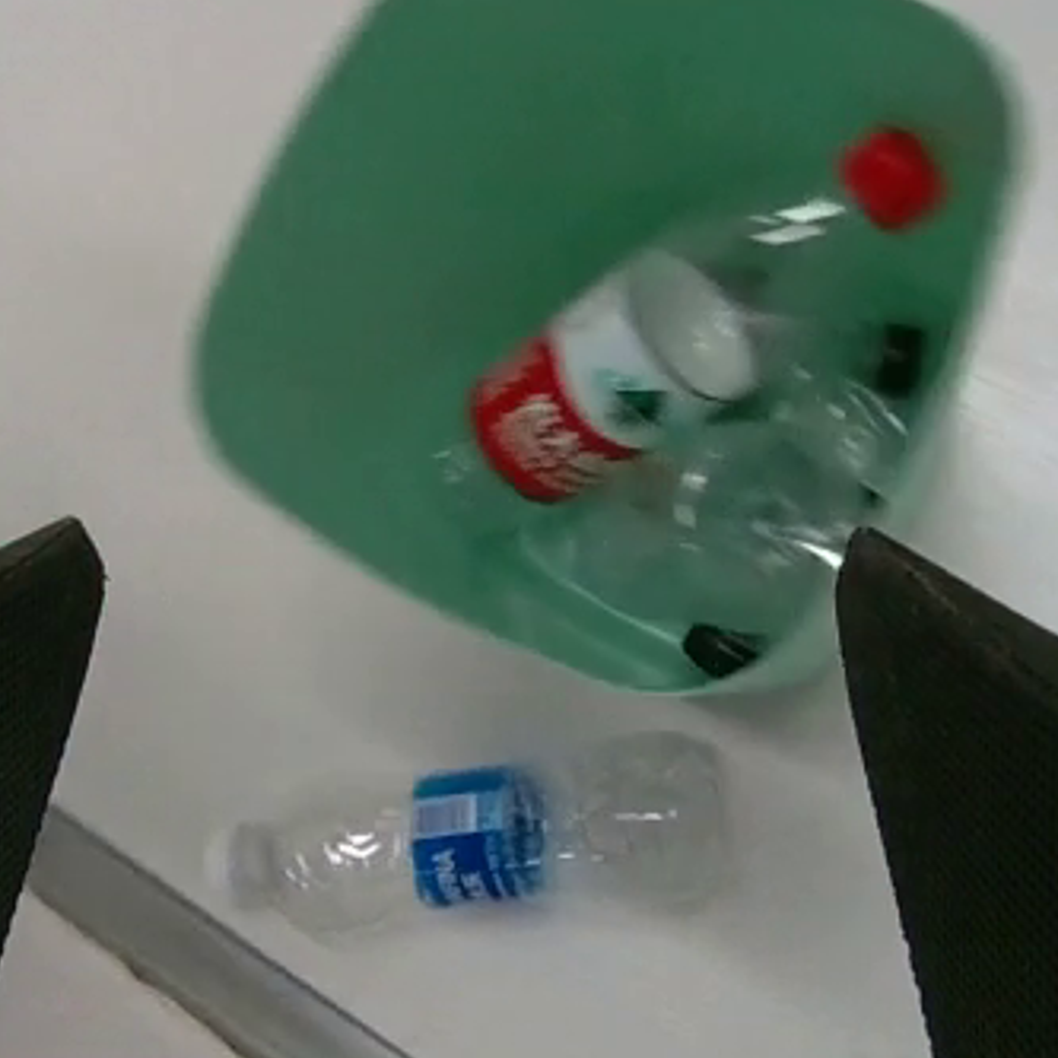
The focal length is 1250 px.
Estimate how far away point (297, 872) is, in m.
0.58
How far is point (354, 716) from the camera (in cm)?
60.0
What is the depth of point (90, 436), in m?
0.69
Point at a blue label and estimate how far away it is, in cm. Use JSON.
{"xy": [474, 834], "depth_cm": 50.5}
